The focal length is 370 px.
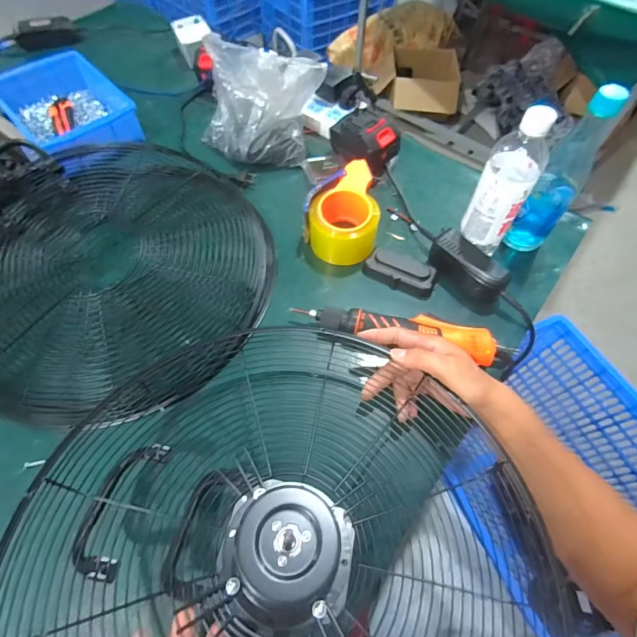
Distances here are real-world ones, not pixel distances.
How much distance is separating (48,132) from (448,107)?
5.506 ft

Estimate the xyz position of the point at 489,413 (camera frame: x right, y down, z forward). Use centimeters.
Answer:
(18.8, 10.4, 41.1)

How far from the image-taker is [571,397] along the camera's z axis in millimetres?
967

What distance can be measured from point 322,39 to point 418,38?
51.6 centimetres

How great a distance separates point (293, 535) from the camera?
31.6 centimetres

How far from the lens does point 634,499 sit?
2.912 feet

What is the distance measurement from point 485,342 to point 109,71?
954mm

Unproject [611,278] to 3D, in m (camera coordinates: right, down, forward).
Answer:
(1.131, -0.154, 1.446)

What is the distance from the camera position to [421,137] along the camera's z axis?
74.08 inches

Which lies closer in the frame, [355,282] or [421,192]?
[355,282]

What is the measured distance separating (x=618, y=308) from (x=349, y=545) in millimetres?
1365

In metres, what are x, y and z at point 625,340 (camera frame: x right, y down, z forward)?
(1.022, 0.075, 1.248)

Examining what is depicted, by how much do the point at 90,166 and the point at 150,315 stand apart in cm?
29.5

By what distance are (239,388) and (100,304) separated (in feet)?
0.66

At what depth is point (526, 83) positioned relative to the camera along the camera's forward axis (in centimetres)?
162.2

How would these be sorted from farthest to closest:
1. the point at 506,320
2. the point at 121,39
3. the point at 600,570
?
the point at 121,39 → the point at 506,320 → the point at 600,570

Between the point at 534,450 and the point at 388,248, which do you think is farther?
the point at 388,248

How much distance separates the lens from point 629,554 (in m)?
0.35

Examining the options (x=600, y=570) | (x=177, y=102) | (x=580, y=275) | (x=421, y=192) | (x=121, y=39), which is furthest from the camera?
(x=580, y=275)

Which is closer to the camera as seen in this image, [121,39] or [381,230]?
[381,230]

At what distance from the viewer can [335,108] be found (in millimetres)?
707

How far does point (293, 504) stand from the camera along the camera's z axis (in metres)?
0.33

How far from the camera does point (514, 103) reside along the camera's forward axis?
1693mm
